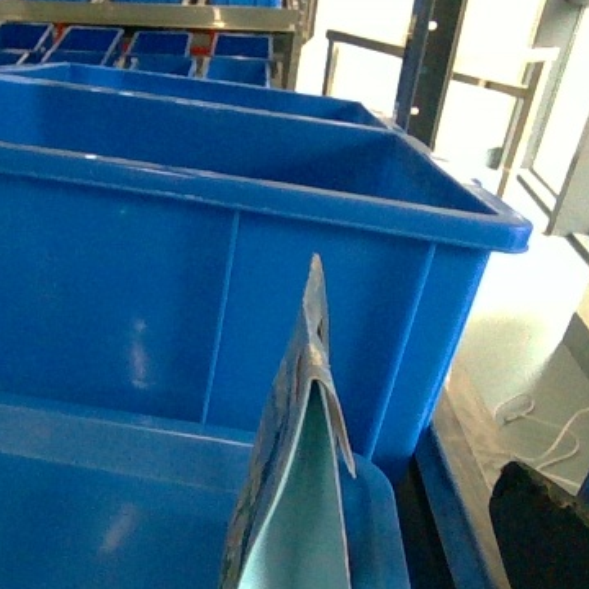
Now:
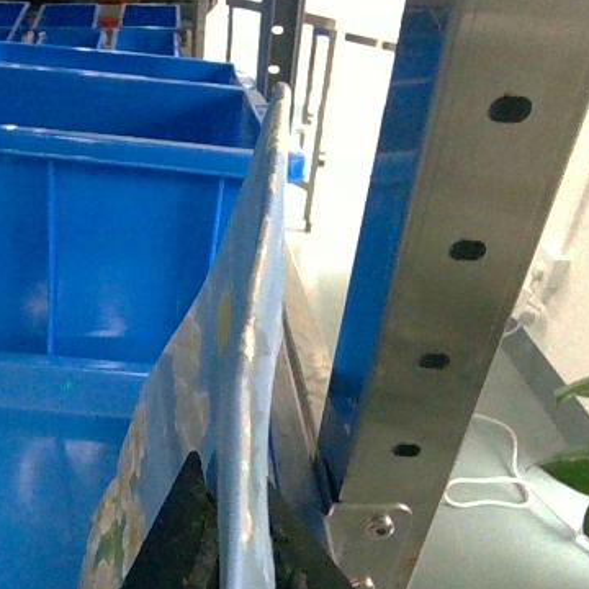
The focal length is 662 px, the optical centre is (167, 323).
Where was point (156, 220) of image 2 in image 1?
[345, 282]
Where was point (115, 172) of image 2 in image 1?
[306, 226]
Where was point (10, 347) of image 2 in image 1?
[157, 409]
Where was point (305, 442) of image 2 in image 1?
hidden
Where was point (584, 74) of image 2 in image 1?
out of view
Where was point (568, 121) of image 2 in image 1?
out of view
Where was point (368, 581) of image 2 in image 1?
out of view
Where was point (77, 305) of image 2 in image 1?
[240, 369]
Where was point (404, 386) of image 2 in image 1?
out of view
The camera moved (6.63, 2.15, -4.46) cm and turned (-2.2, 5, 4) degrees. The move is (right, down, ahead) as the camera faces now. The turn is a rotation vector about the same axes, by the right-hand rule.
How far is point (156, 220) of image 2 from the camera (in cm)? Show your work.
In image 1: (345, 282)
Lens distortion: small
Without the rotation = (345, 282) rotated by (2.2, -5, -4) degrees = (281, 247)
Parallax in x = 281 − 156 = 125 px
Pixels from centre = 281 − 167 = 114 px
Depth = (focal length × move right − pixels from centre × move ahead) ÷ parallax = (662 × 6.63 − 114 × (-4.46)) ÷ 125 = (4389.06 − (-508.44)) ÷ 125 = 4897.5 ÷ 125 = 39.2 cm
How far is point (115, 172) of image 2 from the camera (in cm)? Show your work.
In image 1: (306, 226)
Lens distortion: small
Without the rotation = (306, 226) rotated by (2.2, -5, -4) degrees = (239, 194)
Parallax in x = 239 − 115 = 124 px
Pixels from centre = 239 − 167 = 72 px
Depth = (focal length × move right − pixels from centre × move ahead) ÷ parallax = (662 × 6.63 − 72 × (-4.46)) ÷ 124 = (4389.06 − (-321.12)) ÷ 124 = 4710.18 ÷ 124 = 38.0 cm
